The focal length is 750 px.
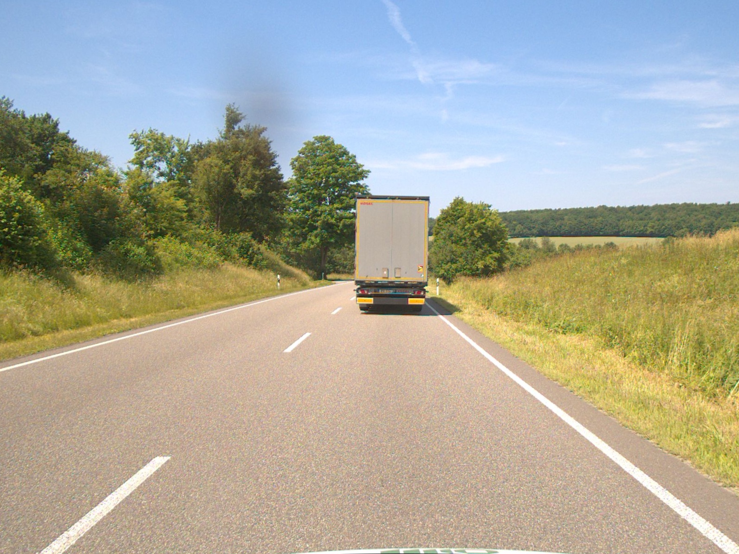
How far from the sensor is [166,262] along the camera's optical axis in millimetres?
40754

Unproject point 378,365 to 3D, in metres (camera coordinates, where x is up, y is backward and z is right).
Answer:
(-1.36, -11.97, 0.14)

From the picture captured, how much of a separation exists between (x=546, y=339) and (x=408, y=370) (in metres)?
5.45

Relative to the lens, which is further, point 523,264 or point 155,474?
point 523,264

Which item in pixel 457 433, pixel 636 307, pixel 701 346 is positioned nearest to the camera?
pixel 457 433

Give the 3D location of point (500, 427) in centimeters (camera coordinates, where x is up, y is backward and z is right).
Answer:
(-143, -739, 130)

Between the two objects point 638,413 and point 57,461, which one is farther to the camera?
point 638,413

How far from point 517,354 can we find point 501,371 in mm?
2283

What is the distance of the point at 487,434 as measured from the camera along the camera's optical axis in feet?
23.1

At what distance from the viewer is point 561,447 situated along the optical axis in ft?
21.4

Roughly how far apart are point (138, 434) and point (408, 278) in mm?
18256

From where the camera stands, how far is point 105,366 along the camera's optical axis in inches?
460

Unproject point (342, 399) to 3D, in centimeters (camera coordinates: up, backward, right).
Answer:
(-139, -891, -32)

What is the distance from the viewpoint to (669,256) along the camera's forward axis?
25.9m

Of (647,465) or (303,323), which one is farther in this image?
(303,323)

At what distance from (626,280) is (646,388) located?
695 inches

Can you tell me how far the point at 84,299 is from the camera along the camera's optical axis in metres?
24.4

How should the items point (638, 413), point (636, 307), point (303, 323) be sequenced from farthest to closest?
point (303, 323) → point (636, 307) → point (638, 413)

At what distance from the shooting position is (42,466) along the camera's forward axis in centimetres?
592

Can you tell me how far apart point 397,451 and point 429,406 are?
2143 mm

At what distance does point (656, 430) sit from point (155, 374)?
701 centimetres

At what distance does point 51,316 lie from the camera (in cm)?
1858

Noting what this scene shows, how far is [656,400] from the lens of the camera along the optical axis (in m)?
8.76
